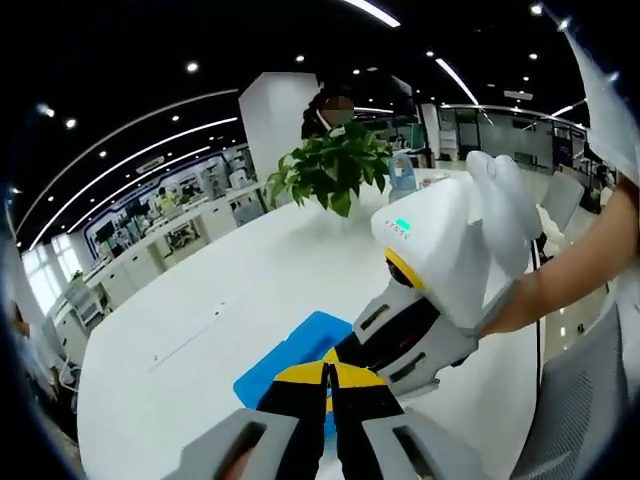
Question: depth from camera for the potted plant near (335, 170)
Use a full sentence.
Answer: The camera sees the potted plant near (335, 170) at a depth of 0.476 m.

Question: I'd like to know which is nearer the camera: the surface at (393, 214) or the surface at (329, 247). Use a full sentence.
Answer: In the comparison between the surface at (393, 214) and the surface at (329, 247), the closer to the camera is the surface at (393, 214).

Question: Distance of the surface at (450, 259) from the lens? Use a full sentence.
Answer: In camera coordinates, the surface at (450, 259) has a depth of 0.070 m.

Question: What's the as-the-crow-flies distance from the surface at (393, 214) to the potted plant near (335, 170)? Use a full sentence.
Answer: From the surface at (393, 214) to the potted plant near (335, 170) it is 0.428 m.

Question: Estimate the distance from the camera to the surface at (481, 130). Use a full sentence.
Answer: The depth of the surface at (481, 130) is 3.564 m.

